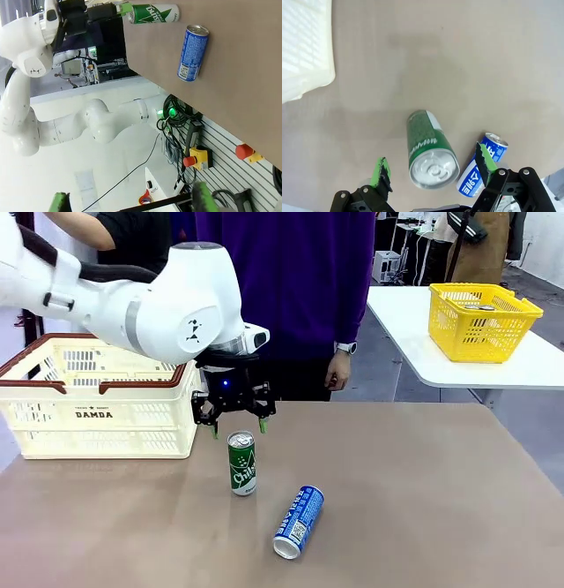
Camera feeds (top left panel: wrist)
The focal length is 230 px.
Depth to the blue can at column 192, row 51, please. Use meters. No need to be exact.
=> The depth is 0.51 meters.
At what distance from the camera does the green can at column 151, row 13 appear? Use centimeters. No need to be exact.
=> Close to 56 centimeters.
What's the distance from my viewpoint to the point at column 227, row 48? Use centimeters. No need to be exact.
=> Estimated at 45 centimeters.
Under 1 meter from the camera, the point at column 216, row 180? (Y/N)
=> Y
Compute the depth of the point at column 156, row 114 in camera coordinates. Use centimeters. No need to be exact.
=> Approximately 102 centimeters.
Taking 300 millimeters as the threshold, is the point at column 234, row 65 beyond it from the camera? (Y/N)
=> Y
